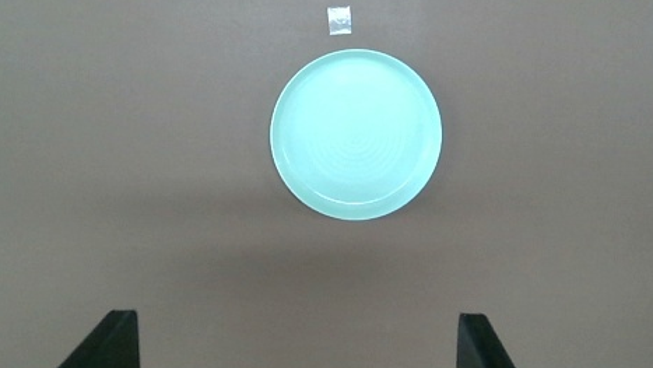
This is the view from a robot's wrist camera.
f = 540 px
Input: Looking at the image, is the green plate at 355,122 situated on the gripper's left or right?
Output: Right
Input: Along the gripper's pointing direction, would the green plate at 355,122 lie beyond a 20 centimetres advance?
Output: Yes
